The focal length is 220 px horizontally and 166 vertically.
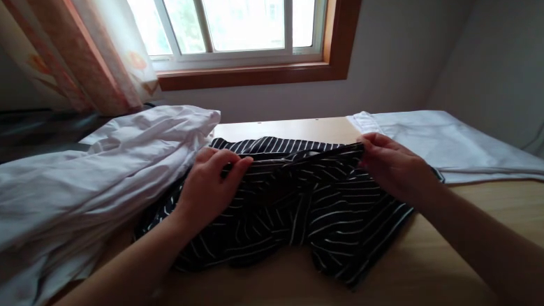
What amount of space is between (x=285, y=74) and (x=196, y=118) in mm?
771

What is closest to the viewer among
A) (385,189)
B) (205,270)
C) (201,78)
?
(205,270)

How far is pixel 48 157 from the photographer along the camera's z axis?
32.6 cm

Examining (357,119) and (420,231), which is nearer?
(420,231)

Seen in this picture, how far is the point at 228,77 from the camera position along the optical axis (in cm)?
104.4

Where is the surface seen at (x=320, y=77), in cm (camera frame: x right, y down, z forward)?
(24.3, -50.8, 109.8)

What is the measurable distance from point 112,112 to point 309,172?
1.00 metres

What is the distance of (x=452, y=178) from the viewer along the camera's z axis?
41.4cm

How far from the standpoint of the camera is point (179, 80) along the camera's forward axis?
3.395 feet

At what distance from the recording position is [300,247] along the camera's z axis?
28.4 centimetres

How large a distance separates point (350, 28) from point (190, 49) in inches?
48.47

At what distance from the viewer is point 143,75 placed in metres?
0.96

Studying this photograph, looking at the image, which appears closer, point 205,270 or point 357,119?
point 205,270

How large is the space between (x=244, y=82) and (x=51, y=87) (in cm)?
78.7

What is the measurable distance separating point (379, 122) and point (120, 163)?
1.995ft

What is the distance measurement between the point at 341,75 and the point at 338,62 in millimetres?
79

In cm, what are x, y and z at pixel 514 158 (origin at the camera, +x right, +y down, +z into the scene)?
(48.8, 1.3, 44.8)

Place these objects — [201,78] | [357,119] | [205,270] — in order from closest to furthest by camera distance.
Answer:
1. [205,270]
2. [357,119]
3. [201,78]

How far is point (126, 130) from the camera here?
42.7cm

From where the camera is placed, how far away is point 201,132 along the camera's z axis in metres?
0.54

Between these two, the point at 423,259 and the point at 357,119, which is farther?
the point at 357,119

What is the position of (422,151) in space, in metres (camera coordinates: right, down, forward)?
(0.339, -0.006, 0.501)

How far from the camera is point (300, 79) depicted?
3.670 feet
